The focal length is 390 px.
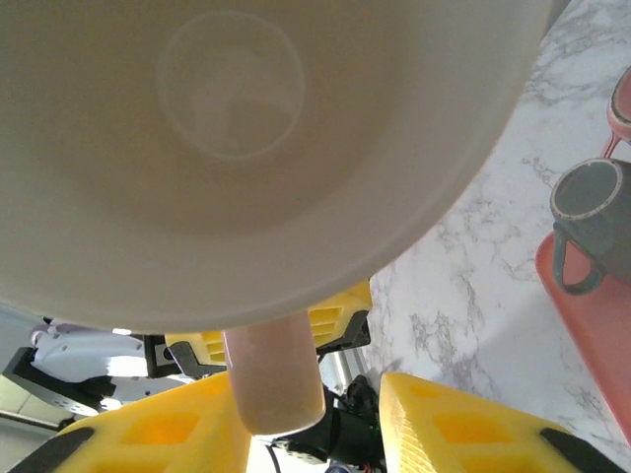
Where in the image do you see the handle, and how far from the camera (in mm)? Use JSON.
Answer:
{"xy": [274, 379], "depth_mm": 69}

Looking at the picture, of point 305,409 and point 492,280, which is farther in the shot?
point 492,280

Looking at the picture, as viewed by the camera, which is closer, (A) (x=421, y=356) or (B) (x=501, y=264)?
(B) (x=501, y=264)

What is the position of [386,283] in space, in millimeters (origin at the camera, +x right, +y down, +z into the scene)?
(123, 75, 666)

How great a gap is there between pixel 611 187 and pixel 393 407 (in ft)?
0.910

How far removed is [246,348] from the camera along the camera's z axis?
0.221 feet

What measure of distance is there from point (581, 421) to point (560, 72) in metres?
0.442

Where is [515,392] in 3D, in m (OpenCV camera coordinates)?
(0.195, 0.150, 0.376)

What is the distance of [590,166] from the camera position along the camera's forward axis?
0.950 feet

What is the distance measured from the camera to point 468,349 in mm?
450

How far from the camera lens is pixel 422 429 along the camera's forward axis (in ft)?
0.208

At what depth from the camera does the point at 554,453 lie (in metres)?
0.057

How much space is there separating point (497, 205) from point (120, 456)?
1.763ft

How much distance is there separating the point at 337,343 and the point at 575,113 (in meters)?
0.485

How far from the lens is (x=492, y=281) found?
46.4 centimetres

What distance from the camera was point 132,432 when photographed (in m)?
0.065

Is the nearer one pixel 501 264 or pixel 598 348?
pixel 598 348

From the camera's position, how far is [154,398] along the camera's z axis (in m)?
0.074
